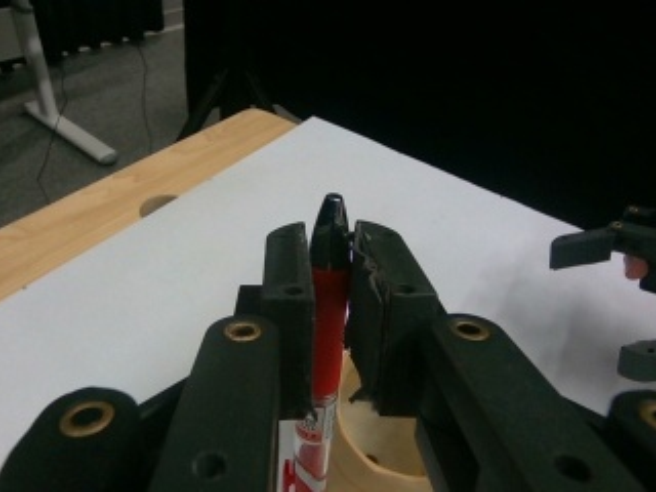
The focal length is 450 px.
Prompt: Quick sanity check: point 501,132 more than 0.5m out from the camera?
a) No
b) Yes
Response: b

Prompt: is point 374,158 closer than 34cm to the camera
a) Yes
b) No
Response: b

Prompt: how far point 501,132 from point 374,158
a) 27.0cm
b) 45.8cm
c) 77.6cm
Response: b

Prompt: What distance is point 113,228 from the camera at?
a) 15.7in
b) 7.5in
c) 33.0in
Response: a

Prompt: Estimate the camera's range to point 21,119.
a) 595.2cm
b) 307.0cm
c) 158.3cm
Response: c

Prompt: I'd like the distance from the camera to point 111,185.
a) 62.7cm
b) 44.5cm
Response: b

